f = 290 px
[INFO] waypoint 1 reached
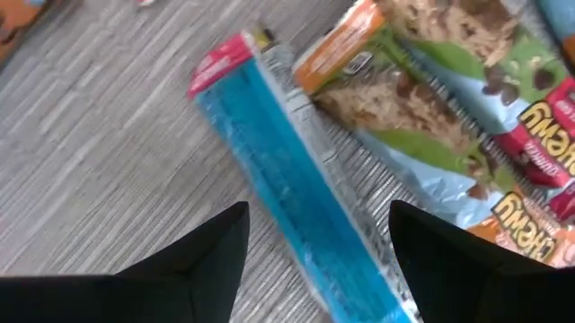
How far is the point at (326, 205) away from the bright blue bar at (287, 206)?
roughly 1.3 cm

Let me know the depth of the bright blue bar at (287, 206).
Roughly 9.9 cm from the viewpoint.

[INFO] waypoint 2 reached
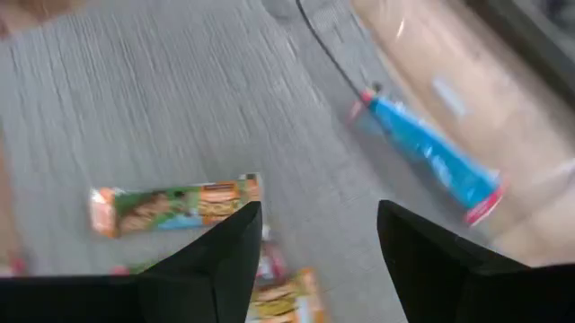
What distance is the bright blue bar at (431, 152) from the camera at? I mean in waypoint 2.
It's about 22.8 cm away.

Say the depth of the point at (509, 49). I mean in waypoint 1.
It's roughly 10.4 cm from the lens.

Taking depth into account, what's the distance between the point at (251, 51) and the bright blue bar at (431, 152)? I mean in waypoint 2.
My estimate is 18.4 cm.

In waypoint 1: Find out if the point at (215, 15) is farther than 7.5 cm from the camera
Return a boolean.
True

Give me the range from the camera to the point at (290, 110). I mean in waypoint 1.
It's 9.8 cm away.

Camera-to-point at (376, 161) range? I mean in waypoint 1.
11.4 cm or so.

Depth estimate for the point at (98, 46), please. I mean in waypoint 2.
Looks like 29.2 cm.

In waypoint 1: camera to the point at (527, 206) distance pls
10.9 cm.

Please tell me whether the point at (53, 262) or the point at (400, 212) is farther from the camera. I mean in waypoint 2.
That's the point at (53, 262).

